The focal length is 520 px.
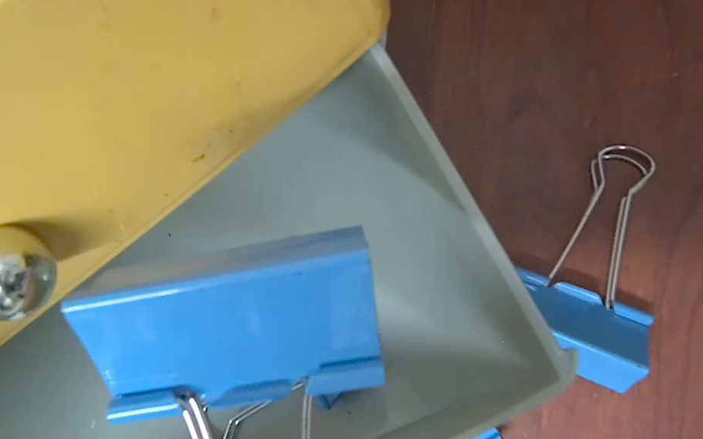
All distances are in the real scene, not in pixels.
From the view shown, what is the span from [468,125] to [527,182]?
0.034 metres

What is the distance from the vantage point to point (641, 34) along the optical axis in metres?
0.219

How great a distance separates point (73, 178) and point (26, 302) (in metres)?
0.029

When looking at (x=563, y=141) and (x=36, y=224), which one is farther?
(x=563, y=141)

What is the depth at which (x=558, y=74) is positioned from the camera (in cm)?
22.5

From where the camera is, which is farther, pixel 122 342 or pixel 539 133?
pixel 539 133

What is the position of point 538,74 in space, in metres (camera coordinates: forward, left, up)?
(0.227, -0.077, 0.055)

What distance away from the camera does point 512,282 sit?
13.8cm

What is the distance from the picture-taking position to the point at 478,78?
23.4cm

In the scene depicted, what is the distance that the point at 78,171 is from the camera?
0.106 meters

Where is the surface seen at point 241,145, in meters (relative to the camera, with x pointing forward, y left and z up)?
(0.130, 0.028, 0.017)

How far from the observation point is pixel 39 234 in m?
0.115

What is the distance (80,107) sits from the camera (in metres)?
0.093

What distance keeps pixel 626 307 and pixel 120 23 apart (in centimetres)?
19.2

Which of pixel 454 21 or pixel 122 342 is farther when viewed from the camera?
pixel 454 21

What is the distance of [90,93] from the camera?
0.092 meters

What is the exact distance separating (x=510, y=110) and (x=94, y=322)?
0.627 feet

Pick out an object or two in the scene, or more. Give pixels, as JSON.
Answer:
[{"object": "blue binder clip", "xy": [234, 314]}]
